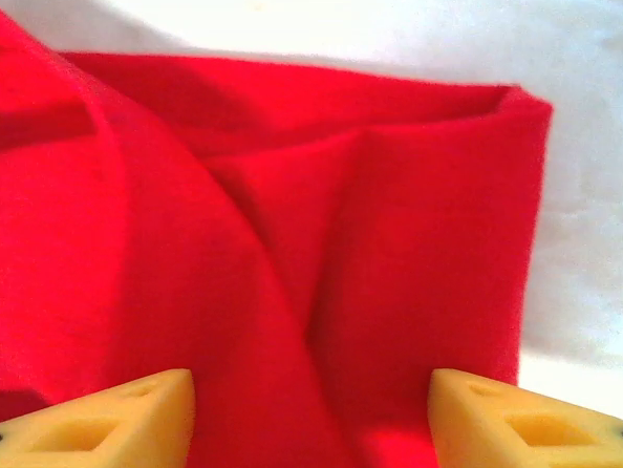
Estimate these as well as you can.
Figure out the depth difference between the spot at pixel 345,32 and the closer spot at pixel 43,437 -> ~0.046 metres.
How far does the camera sit from the spot at pixel 201,395? -> ~0.105 metres.
I want to know how far the spot at pixel 220,303 is from the camera. -> ~0.106 metres.
Work out how far the spot at pixel 154,4 is from the camera's viewpoint. -> ~0.118 metres.
distance from camera to the spot at pixel 179,286? -> ~0.105 metres.
Can you tell how far the spot at pixel 321,163 is from the camera? -> ~0.106 metres.
Straight-line distance, the spot at pixel 179,286 to the spot at pixel 321,163? -> ~0.048 metres.
